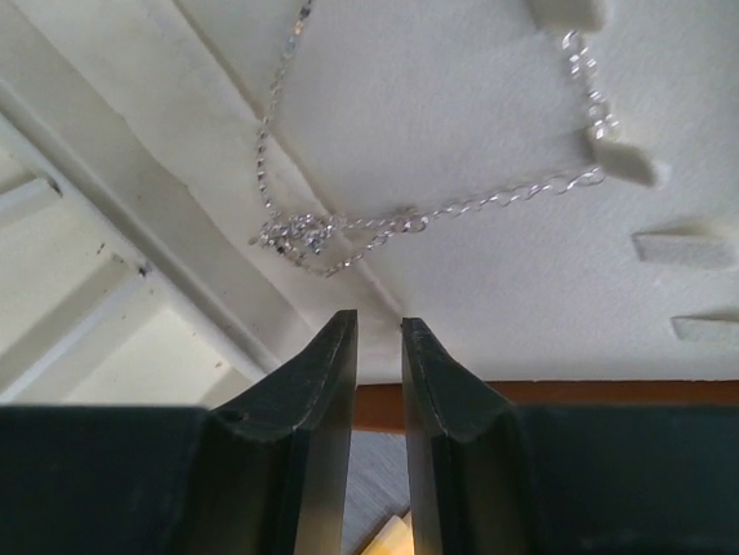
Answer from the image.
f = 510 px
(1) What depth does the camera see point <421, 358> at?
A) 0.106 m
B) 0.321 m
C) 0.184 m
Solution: A)
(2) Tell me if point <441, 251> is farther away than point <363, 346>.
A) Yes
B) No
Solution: B)
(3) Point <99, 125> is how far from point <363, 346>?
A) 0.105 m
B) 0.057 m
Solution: A)
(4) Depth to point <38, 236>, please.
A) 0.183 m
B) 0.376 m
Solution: A)
